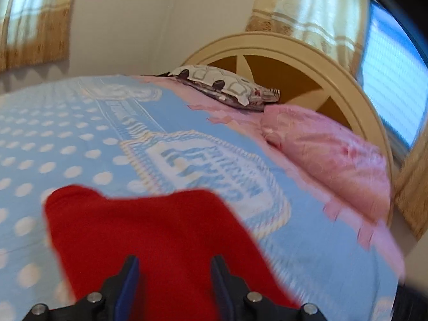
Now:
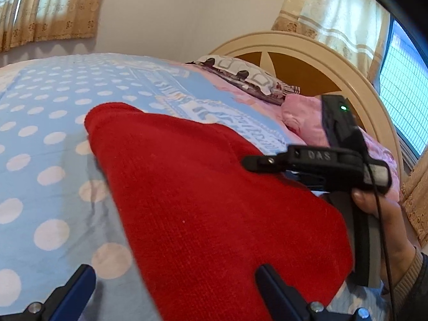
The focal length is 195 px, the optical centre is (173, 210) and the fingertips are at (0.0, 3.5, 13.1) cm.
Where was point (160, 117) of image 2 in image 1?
[113, 206]
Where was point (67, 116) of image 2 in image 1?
[32, 192]
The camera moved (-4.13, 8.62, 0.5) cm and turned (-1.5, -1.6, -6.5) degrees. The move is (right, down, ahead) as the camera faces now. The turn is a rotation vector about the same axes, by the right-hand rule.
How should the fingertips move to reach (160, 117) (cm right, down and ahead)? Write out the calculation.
Match in image 1: (113, 206)
Lens distortion: too large to triangulate
Depth by eye ≈ 19.4 cm
Right of the camera ≈ -1.5 cm
Down from the camera ≈ -10.2 cm
Offset = (right, down, depth) − fingertips = (-1.5, -10.2, 19.4) − (0.0, 3.5, 13.1) = (-1.5, -13.7, 6.3) cm
If I closed now, would that point be between the fingertips? no
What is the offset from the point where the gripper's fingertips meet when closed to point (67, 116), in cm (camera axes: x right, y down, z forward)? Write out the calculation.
Match in image 1: (32, 192)
Lens distortion: too large to triangulate
Depth by eye ≈ 24.0 cm
Right of the camera ≈ -16.2 cm
Down from the camera ≈ -14.5 cm
Offset = (right, down, depth) − fingertips = (-16.2, -14.5, 24.0) − (0.0, 3.5, 13.1) = (-16.2, -18.0, 10.9) cm
If I closed now, would that point be between the fingertips? no
